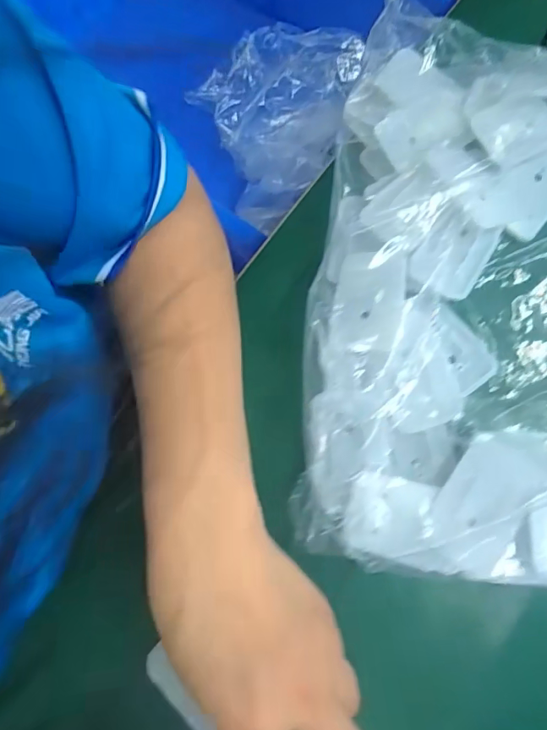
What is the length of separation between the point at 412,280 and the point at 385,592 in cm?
18.4

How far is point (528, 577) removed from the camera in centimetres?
26.0

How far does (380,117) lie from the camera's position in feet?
1.057

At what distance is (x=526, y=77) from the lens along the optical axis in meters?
0.327

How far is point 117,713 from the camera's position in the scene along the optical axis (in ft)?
0.904

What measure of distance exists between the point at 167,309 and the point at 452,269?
0.588 ft

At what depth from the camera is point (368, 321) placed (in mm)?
297

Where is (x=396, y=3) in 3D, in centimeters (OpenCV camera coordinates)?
(8.9, -26.2, 33.7)

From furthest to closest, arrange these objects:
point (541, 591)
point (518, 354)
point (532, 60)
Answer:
1. point (532, 60)
2. point (518, 354)
3. point (541, 591)

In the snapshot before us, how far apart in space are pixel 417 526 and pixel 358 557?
0.038m

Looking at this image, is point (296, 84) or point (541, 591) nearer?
point (541, 591)

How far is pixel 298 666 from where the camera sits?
0.203 m

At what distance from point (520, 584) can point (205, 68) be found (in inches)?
28.86

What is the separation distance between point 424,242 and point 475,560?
0.619 feet

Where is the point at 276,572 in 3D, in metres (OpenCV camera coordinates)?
(0.001, 0.092, 0.217)

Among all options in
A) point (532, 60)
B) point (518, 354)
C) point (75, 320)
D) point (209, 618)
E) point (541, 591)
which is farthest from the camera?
point (532, 60)

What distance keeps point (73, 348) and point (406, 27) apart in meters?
0.325

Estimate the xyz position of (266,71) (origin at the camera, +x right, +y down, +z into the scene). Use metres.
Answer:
(-0.008, -0.376, 0.605)

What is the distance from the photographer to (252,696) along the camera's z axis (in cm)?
19.1

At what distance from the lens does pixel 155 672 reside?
0.869 ft

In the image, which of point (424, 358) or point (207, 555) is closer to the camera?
point (207, 555)

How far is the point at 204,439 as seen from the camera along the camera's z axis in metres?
0.234

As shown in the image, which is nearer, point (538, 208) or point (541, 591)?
point (541, 591)
